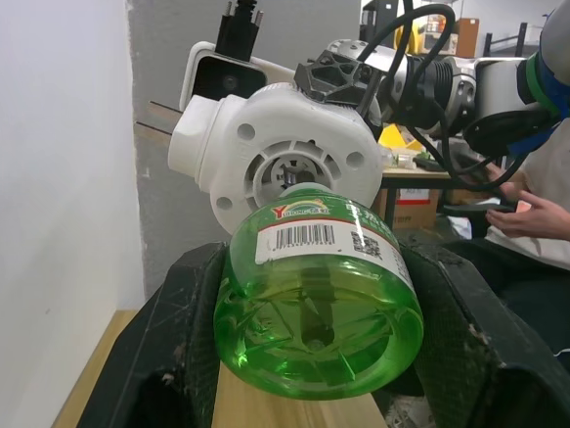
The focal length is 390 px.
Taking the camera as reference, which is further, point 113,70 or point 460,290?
point 113,70

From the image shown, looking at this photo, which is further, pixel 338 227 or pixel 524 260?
pixel 524 260

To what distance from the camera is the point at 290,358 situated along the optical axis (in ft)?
0.27

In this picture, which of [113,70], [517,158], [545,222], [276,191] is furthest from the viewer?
[545,222]

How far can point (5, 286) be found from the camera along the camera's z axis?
0.27 meters

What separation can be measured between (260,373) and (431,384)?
0.03 metres

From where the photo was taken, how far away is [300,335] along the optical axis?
78 millimetres

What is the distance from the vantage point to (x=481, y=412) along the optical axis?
0.201ft

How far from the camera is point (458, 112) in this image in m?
0.32

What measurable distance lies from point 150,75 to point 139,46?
0.04 meters

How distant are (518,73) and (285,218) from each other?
0.31m

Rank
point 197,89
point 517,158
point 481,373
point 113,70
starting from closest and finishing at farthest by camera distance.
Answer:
point 481,373, point 197,89, point 517,158, point 113,70

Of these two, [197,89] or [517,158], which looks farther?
[517,158]

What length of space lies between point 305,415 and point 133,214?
1.350ft

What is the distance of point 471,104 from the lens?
1.055ft

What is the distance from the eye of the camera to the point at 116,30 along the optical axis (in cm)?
53.9

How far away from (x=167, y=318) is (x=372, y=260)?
0.04 meters

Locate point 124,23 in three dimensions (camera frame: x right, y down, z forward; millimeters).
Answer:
(-240, -284, 569)

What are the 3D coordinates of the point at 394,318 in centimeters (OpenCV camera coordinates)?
(2.1, 2.0, 7.4)

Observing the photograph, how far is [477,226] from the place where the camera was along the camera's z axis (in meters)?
1.01

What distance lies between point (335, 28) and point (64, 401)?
57.5 cm

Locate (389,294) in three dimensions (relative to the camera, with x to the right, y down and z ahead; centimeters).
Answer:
(1.9, 1.5, 7.1)

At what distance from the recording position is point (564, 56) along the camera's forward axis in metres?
0.26
